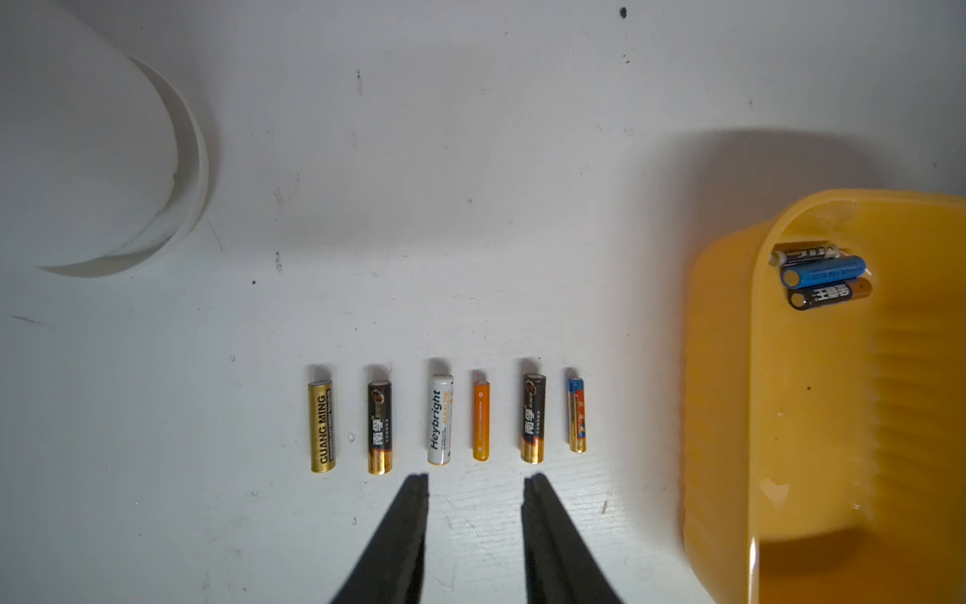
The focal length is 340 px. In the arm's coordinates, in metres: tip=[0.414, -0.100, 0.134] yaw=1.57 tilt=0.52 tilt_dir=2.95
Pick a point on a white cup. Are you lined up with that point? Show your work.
White cup: at (104, 156)
Spot straight below the gripper: (458, 389)
Error right in the picture ≈ -0.159 m
Error up in the picture ≈ 0.111 m
Picture right, in the arm's axes = (cos(yaw), sin(yaw)) = (cos(1.57), sin(1.57)) = (0.001, 1.000)
Picture up, in the arm's axes = (-sin(yaw), cos(yaw)) = (-1.000, 0.001)
Move = error right × picture right + error up × picture up = -0.159 × (0.001, 1.000) + 0.111 × (-1.000, 0.001) = (-0.111, -0.159) m
Goal = tip + move = (0.414, -0.100) + (-0.111, -0.159) = (0.303, -0.259) m
Distance to move = √((-0.111)² + (-0.159)²) = 0.194 m
Lined up (within 0.02 m)? 0.194 ≥ 0.02, so no
